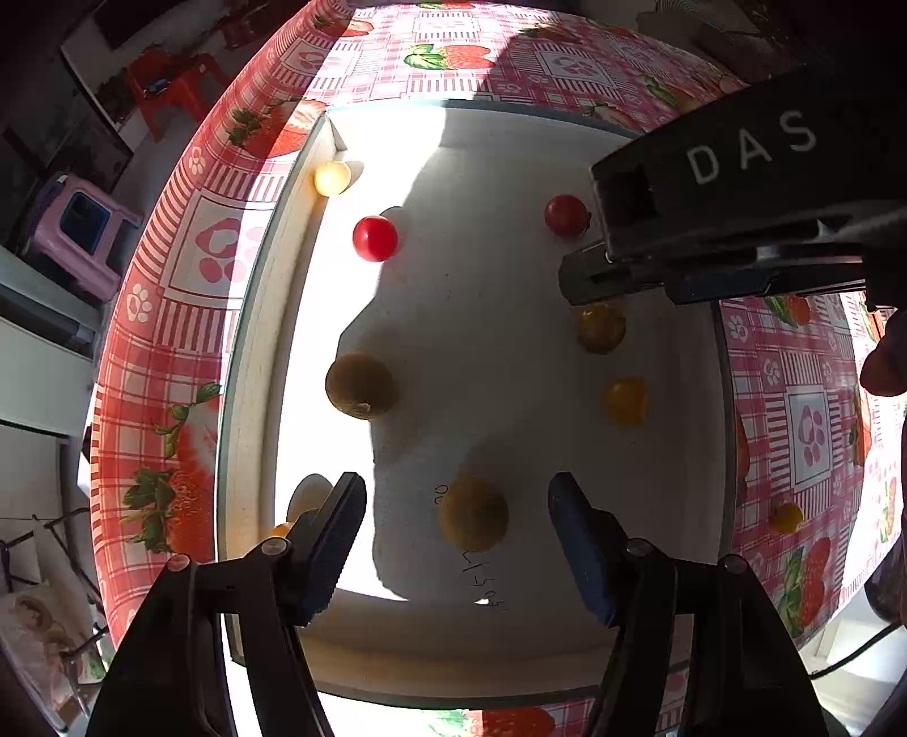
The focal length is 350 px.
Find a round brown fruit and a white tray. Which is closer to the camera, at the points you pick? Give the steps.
Round brown fruit: pixel (360, 387), depth ≈ 12.6 cm
White tray: pixel (467, 316), depth ≈ 15.6 cm
Compare the depths: 12.6 < 15.6
Closer: round brown fruit
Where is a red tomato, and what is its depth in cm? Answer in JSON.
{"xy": [373, 234], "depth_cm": 14.3}
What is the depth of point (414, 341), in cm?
15.2
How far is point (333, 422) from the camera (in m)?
0.14
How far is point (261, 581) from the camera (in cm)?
6.0
